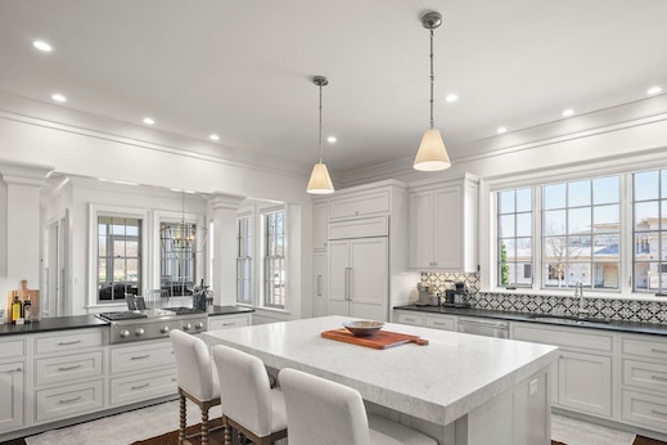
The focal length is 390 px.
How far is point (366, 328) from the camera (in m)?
2.660
